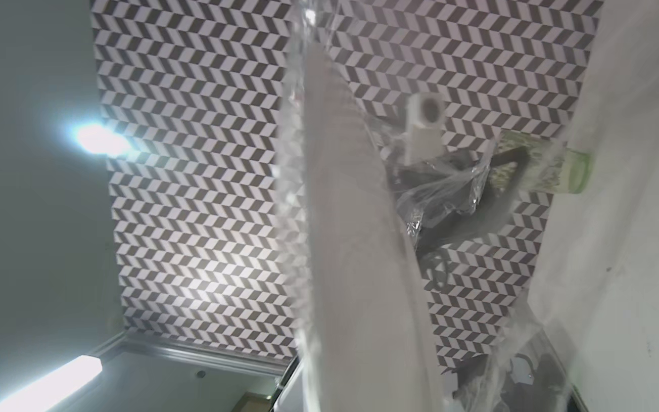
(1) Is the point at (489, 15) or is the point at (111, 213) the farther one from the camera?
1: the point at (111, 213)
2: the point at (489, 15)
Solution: 1
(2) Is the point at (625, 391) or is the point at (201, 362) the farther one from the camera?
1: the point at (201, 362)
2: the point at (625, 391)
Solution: 1
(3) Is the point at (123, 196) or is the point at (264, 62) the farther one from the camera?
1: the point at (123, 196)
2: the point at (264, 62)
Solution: 1
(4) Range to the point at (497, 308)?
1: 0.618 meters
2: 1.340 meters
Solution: 1
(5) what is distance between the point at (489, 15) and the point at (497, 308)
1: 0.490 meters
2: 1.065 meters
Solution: 1
